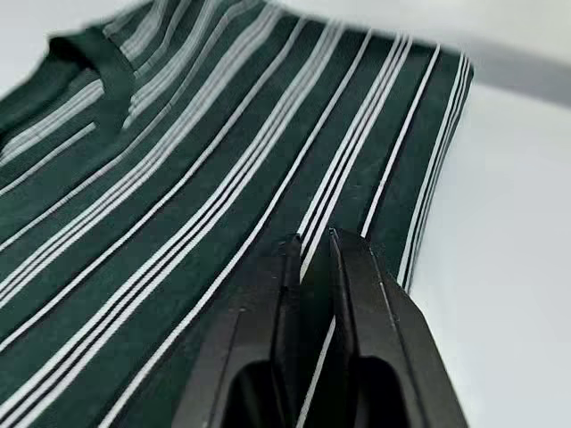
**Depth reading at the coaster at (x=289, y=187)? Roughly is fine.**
This photo doesn't show any coaster.

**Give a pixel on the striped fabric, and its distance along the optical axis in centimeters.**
(x=179, y=179), 14 centimetres

